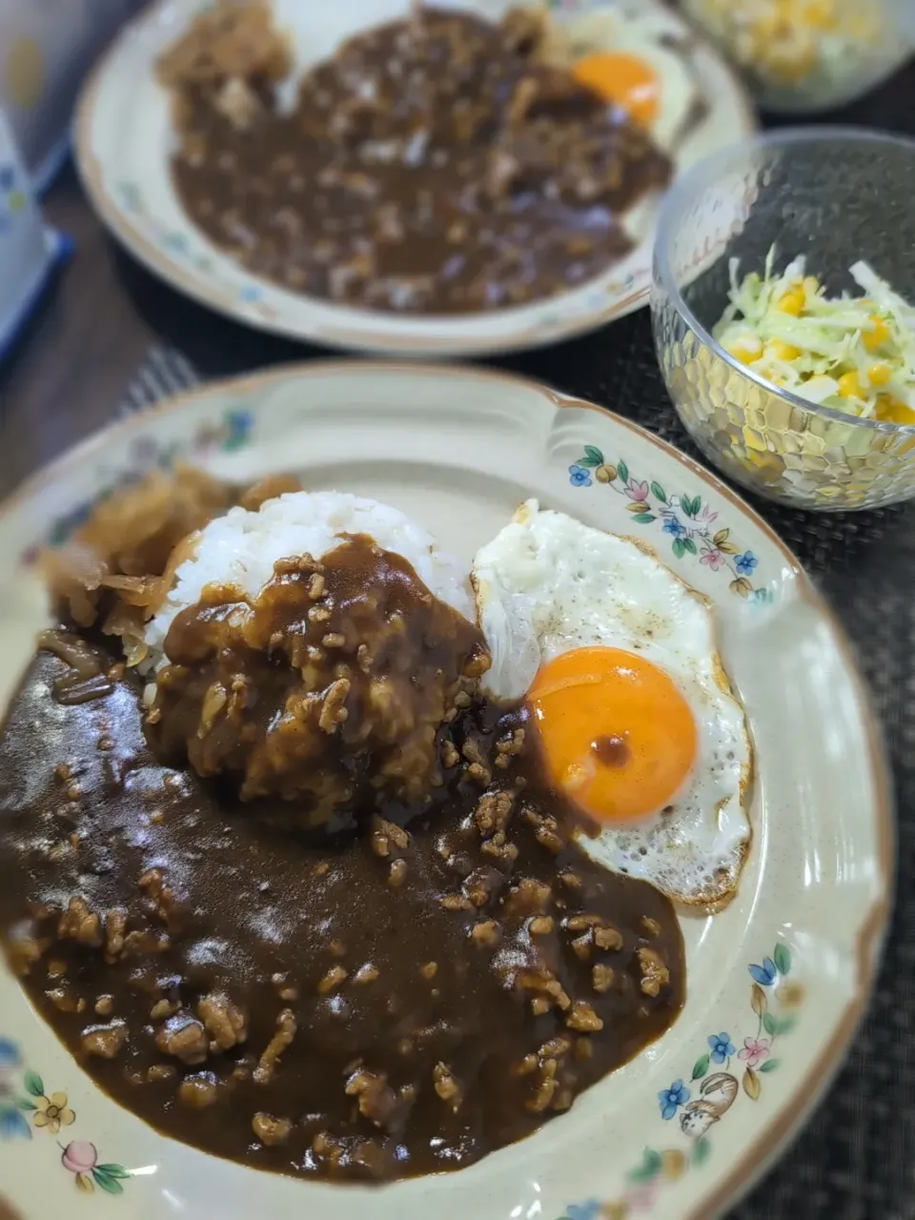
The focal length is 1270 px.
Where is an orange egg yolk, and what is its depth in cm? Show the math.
Position in the image: (613, 732)
Edges: (561, 656), (662, 806)
Apparent size = √((662 - 561)² + (806 - 656)²) = 181 px
True size ≈ 4.5 cm
Distance from the camera = focal length · true size / apparent size = 1270 · 4.5 / 181 = 31.6 cm
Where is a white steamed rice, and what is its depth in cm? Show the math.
Position in the image: (295, 536)
Edges: (178, 567), (430, 536)
Apparent size = √((430 - 178)² + (567 - 536)²) = 254 px
True size ≈ 6.2 cm
Distance from the camera = focal length · true size / apparent size = 1270 · 6.2 / 254 = 31.0 cm
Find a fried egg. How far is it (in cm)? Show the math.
Position in the image: (622, 698)
Edges: (523, 504), (728, 900)
Apparent size = √((728 - 523)² + (900 - 504)²) = 446 px
True size ≈ 11.0 cm
Distance from the camera = focal length · true size / apparent size = 1270 · 11.0 / 446 = 31.3 cm
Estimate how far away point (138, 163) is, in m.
0.42
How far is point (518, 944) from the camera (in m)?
0.29
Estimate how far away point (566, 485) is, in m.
0.32
